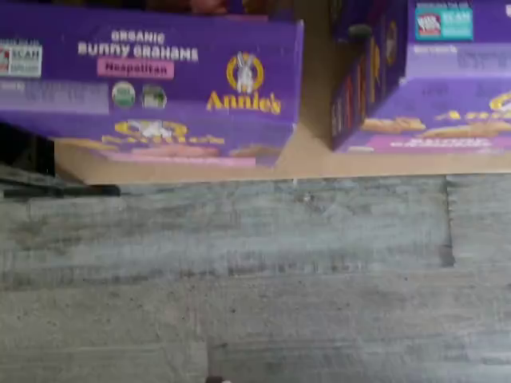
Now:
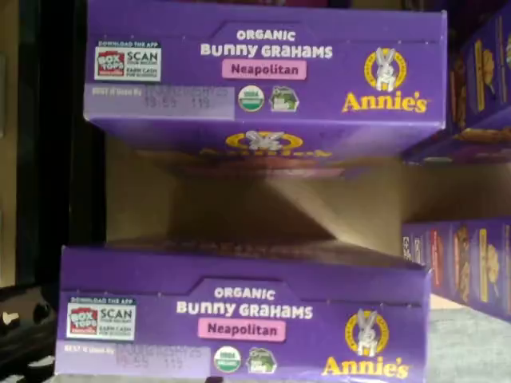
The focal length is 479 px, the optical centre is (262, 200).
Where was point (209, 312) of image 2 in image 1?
[107, 55]
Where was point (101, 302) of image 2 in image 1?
[12, 45]
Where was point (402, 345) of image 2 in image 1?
[275, 85]
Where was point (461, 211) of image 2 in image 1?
hidden
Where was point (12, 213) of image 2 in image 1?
out of view
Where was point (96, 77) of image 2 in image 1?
out of view
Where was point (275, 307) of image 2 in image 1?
[165, 52]
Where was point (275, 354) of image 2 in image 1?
[165, 92]
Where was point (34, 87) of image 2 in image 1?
out of view
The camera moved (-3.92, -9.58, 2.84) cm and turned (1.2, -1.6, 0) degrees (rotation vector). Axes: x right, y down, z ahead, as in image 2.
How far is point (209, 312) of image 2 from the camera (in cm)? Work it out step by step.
Match in image 1: (107, 55)
Lens distortion: small
With the camera's turn undone = (107, 55) rotated by (-1.2, 1.6, 0) degrees = (123, 67)
Parallax in y = 67 - 312 = -245 px
Pixels from centre = 67 - 200 = -133 px
Depth = (focal length * move down - pixels from centre * move ahead) / parallax = (479 * (-9.58) - (-133) * 2.84) / (-245) = (-4588.82 - (-377.72)) / (-245) = -4211.1 / (-245) = 17.2 cm
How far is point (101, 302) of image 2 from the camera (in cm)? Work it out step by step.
Match in image 1: (12, 45)
Lens distortion: small
With the camera's turn undone = (12, 45) rotated by (-1.2, 1.6, 0) degrees = (30, 58)
Parallax in y = 58 - 302 = -244 px
Pixels from centre = 58 - 200 = -142 px
Depth = (focal length * move down - pixels from centre * move ahead) / parallax = (479 * (-9.58) - (-142) * 2.84) / (-244) = (-4588.82 - (-403.28)) / (-244) = -4185.54 / (-244) = 17.2 cm
